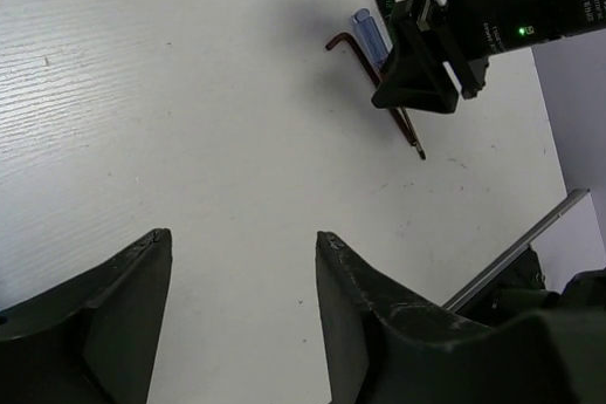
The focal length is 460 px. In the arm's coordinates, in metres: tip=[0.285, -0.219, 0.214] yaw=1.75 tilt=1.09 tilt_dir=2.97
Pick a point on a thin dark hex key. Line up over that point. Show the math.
Thin dark hex key: at (349, 39)
Going straight down, the gripper lands at: (92, 237)
Offset right in the image: about 0.232 m
Offset up in the image: about 0.191 m
Image right, in the arm's axes = (cos(yaw), sin(yaw)) = (cos(1.75), sin(1.75)) = (-0.178, 0.984)
Image up, in the arm's axes = (-sin(yaw), cos(yaw)) = (-0.984, -0.178)
Move = offset right * image right + offset up * image up = 0.232 * (-0.178, 0.984) + 0.191 * (-0.984, -0.178) = (-0.229, 0.194) m
Target = tip + move = (0.285, -0.219) + (-0.229, 0.194) = (0.056, -0.025) m
Length of the move = sqrt((-0.229)^2 + 0.194^2) = 0.300 m
Lined up before the move (within 0.02 m)? 0.300 >= 0.02, so no
